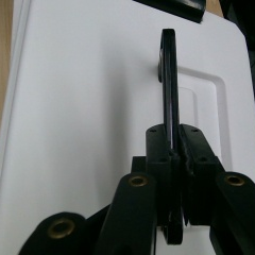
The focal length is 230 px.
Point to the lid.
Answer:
[87, 106]

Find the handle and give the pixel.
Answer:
[169, 68]

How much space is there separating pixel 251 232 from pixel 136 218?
0.026 m

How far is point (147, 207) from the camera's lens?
0.059 metres

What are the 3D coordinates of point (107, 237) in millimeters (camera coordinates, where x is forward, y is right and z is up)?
(51, -4, -24)

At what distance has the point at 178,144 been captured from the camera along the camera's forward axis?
10.4 centimetres

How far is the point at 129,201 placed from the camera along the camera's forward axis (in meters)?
0.062

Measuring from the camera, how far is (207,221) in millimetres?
76

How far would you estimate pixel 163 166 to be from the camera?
0.252ft

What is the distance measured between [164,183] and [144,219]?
0.024 m

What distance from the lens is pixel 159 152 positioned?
0.273ft

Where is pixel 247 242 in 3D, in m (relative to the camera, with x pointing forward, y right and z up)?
(0.049, 0.027, -0.026)

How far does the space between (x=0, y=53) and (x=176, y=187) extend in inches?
12.86

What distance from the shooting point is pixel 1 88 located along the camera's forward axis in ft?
1.035

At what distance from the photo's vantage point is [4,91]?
0.316m
